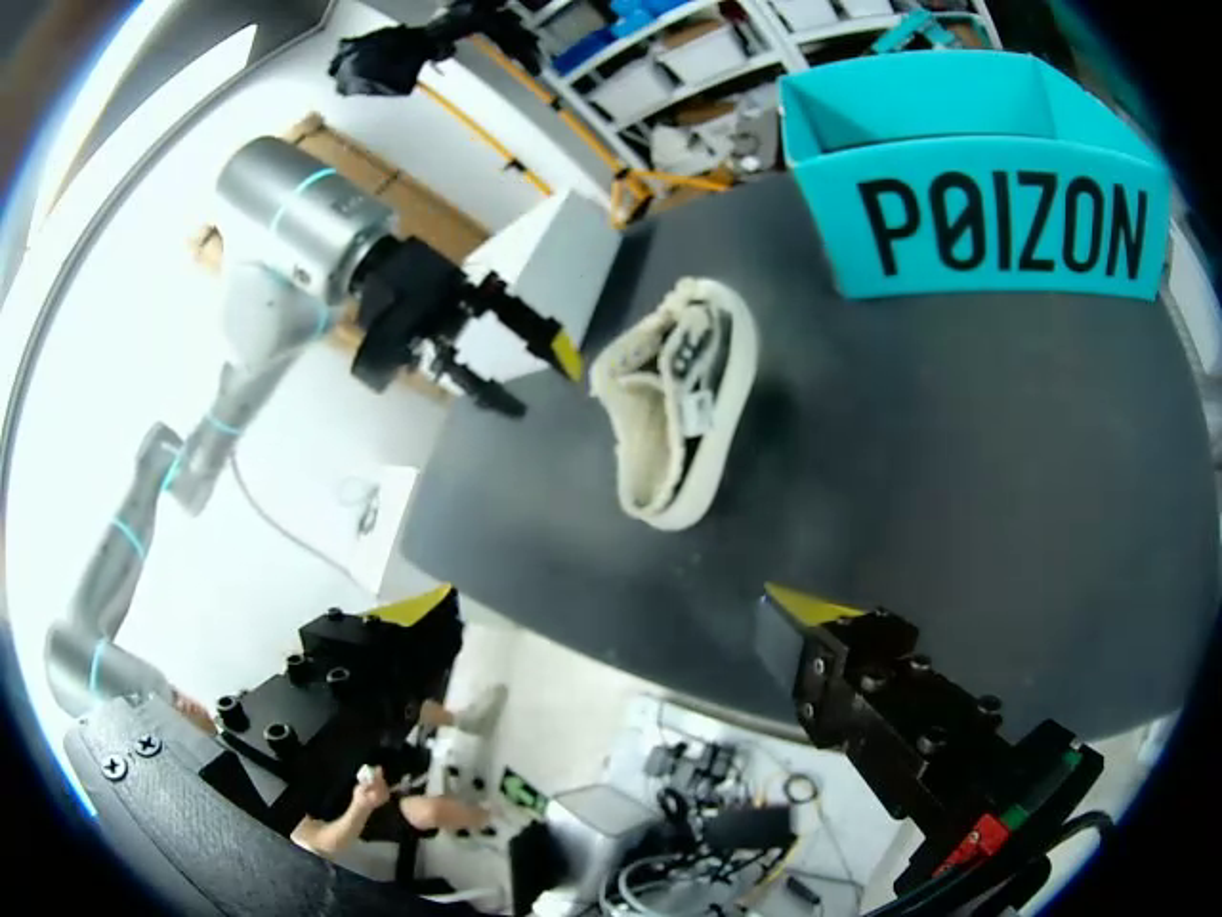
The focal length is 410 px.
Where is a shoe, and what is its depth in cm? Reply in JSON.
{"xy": [678, 402], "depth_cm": 30.9}
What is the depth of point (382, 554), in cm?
115.4
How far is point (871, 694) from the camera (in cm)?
5.2
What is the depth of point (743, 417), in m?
0.356
